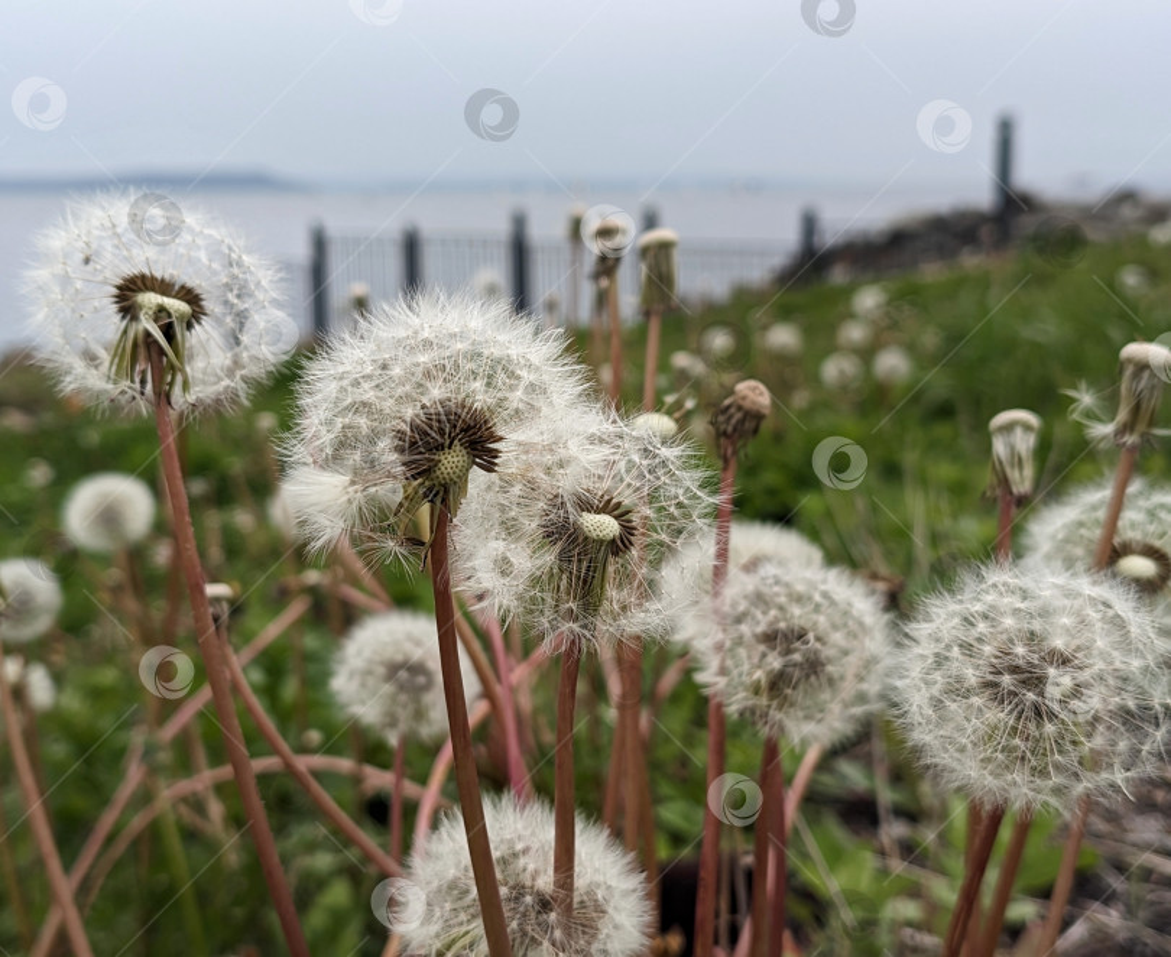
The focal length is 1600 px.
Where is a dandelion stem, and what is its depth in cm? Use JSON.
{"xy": [565, 785], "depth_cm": 24.8}
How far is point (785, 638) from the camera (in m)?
0.302
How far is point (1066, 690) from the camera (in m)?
0.261
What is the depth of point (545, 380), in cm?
24.6
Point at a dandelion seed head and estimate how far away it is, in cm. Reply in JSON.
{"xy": [1034, 687], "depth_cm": 26.4}
